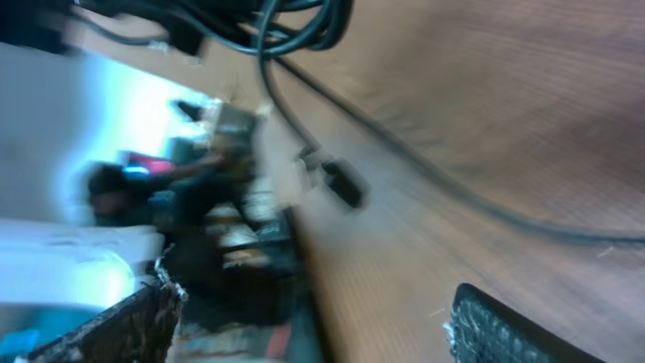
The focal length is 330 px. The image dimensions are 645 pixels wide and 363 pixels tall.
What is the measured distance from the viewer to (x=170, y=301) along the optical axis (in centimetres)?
8.4

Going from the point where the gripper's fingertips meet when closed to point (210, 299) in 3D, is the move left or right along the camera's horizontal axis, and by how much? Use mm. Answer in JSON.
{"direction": "left", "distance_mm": 100}

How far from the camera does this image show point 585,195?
15.7 centimetres

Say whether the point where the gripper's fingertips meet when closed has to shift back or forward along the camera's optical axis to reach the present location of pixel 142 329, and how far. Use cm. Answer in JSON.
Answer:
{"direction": "back", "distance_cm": 2.3}

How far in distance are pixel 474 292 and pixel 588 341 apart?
10.4cm

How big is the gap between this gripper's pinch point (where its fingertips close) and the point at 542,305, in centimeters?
13.0

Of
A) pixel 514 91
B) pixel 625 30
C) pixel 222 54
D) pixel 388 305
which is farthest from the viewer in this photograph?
pixel 222 54

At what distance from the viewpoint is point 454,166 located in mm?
234

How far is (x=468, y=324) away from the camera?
0.281 ft

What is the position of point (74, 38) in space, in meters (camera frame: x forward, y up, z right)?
(0.144, 0.063, -0.110)

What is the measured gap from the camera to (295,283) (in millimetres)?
352

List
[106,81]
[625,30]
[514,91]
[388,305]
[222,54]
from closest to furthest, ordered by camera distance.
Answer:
[625,30]
[514,91]
[388,305]
[222,54]
[106,81]

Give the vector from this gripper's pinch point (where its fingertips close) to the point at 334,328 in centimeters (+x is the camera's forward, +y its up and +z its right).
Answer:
(21.6, -10.7, 1.4)

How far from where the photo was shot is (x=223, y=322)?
315 millimetres

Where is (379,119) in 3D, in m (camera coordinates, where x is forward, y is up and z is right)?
(0.341, 0.063, 0.062)

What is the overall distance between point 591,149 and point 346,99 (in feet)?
0.975

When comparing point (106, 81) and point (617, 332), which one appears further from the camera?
point (106, 81)

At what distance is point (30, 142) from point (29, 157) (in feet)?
0.508

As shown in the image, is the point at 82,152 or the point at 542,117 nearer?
the point at 542,117

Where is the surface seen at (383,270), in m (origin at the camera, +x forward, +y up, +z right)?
(0.271, -0.076, 0.053)

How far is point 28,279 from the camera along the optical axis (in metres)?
0.258

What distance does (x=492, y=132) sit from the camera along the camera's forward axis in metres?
0.213

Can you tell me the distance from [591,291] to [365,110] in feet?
0.890

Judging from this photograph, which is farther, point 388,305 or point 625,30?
point 388,305

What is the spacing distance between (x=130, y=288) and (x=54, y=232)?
0.249 ft

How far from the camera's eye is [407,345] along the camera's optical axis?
227 mm

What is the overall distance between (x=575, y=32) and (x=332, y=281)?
27.6 cm
